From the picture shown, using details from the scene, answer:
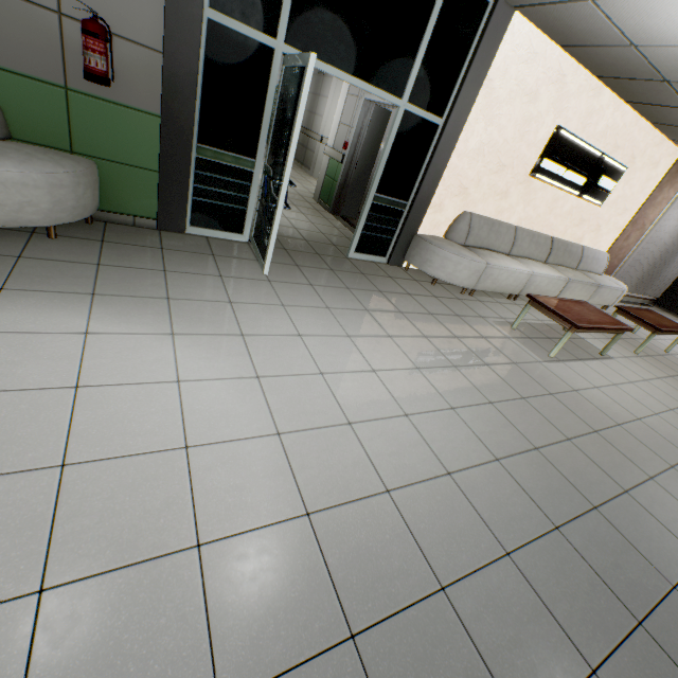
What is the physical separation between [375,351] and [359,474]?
1.38 m

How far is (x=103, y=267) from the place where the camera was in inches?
113

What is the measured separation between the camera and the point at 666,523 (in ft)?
8.02

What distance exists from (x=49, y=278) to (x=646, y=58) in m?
6.55

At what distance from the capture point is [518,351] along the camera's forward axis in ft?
13.9

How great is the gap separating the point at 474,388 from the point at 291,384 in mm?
1762

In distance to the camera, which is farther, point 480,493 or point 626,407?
point 626,407

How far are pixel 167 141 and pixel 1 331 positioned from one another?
2.40 meters

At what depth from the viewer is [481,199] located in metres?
5.51

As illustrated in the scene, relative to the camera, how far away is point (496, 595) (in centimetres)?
163

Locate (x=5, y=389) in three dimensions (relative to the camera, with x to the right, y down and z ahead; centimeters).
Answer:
(-167, 25, 170)

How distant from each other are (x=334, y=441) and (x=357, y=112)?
644 cm

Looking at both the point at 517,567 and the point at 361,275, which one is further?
the point at 361,275

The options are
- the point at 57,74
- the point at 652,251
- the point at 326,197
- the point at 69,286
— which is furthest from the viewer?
the point at 652,251

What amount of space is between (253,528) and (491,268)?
497 cm

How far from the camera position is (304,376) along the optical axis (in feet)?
8.27

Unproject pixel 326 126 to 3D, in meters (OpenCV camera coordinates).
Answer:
(-0.36, -6.20, 9.90)

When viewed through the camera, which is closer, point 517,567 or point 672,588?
point 517,567

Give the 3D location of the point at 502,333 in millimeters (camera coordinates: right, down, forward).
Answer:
(2208, -79, 4574)

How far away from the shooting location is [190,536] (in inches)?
56.1

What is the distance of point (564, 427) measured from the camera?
308 cm

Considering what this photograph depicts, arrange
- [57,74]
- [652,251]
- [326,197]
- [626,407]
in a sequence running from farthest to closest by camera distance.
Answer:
[652,251]
[326,197]
[626,407]
[57,74]

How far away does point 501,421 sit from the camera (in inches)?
112
